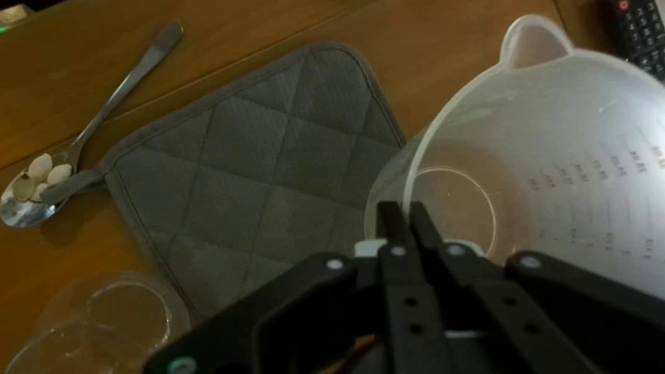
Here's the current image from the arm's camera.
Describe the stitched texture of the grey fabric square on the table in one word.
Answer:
Quilted
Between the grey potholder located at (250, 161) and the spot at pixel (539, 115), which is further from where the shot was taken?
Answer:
the grey potholder located at (250, 161)
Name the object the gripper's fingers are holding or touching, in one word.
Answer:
Jug
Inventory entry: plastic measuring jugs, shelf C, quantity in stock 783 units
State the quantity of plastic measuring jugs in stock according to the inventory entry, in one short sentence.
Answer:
There are 783 units in stock.
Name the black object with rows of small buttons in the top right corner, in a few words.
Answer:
A remote control
